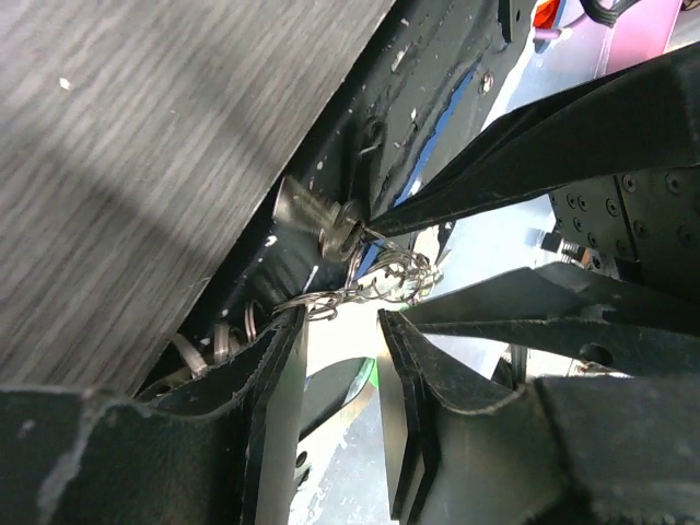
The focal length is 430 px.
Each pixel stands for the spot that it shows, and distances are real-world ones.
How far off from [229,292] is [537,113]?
0.121m

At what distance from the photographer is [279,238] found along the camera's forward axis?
5.56 inches

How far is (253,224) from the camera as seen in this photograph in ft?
0.437

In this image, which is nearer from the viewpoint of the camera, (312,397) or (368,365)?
(312,397)

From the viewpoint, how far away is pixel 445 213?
0.150 m

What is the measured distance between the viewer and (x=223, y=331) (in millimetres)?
131

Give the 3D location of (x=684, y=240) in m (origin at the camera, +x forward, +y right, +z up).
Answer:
(0.117, 0.092, 0.007)

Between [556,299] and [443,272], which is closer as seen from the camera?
[556,299]

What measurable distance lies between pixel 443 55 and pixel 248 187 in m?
0.128

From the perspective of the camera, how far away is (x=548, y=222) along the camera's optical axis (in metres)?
0.633

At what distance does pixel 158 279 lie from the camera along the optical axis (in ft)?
0.350

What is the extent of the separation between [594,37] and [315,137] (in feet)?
1.732

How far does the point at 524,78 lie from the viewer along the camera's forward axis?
31.6 cm

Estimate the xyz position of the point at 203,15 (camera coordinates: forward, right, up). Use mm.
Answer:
(95, -33, 56)

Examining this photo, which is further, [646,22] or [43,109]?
[646,22]

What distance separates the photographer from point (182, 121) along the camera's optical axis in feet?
0.324
